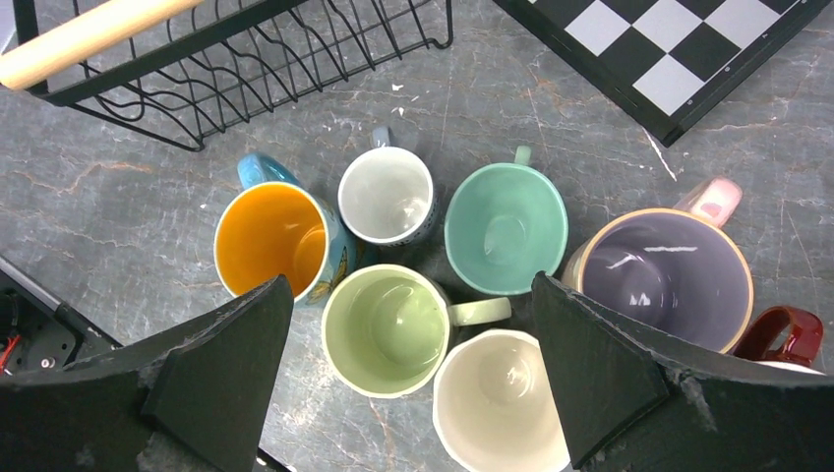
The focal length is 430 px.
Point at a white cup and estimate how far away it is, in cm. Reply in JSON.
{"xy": [387, 186], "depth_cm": 32.3}
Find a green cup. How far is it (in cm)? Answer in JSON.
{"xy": [505, 226], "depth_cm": 35.7}
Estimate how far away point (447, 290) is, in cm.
36.3
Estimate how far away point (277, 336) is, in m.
0.134
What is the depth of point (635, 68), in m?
0.323
